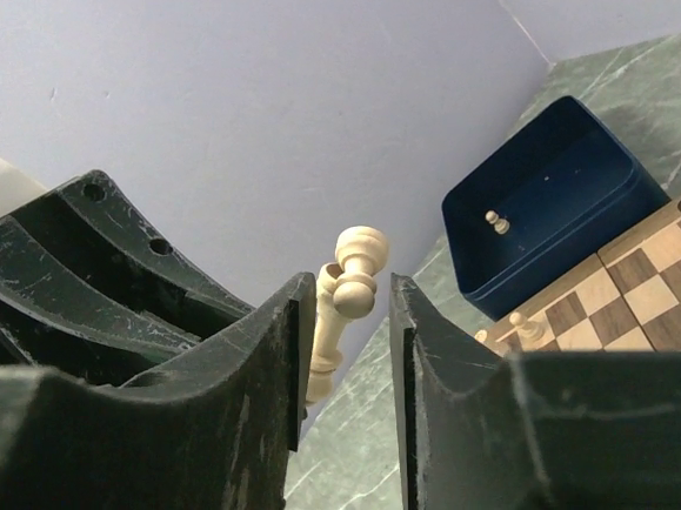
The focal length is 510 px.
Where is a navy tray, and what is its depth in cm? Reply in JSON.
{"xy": [565, 183], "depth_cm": 53.5}
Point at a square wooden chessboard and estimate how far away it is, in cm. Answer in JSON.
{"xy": [647, 297], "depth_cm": 35.1}
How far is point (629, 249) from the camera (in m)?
0.387
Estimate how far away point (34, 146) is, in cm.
51.9
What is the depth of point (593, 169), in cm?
51.3
